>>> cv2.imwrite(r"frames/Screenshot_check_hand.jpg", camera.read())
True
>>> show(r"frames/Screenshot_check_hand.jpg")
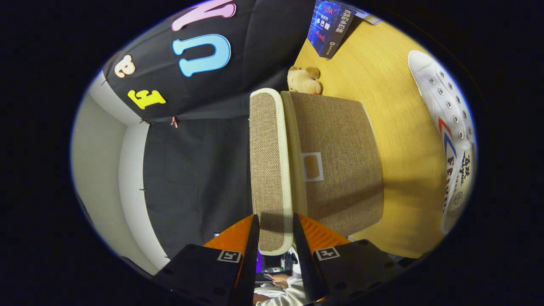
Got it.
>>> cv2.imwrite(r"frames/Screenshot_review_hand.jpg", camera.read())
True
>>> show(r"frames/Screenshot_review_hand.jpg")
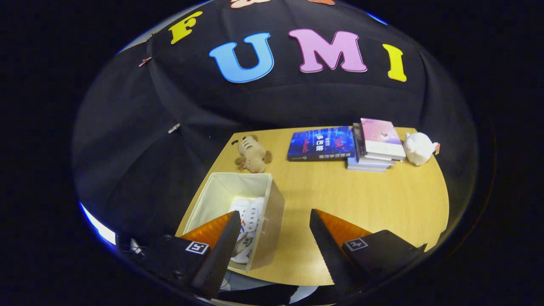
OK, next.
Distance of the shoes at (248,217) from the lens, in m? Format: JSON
{"answer_m": 0.42}

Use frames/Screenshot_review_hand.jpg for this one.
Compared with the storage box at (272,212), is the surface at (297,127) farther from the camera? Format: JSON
{"answer": true}

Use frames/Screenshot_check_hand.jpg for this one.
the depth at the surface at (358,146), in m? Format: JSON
{"answer_m": 0.20}

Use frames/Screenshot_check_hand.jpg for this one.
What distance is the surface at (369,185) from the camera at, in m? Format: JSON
{"answer_m": 0.19}

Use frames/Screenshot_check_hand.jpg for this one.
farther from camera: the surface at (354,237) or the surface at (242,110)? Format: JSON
{"answer": "surface at (242,110)"}

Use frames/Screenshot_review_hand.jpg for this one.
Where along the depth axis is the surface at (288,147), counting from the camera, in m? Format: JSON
{"answer_m": 0.67}

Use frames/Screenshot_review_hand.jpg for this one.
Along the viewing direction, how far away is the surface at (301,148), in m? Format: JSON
{"answer_m": 0.56}

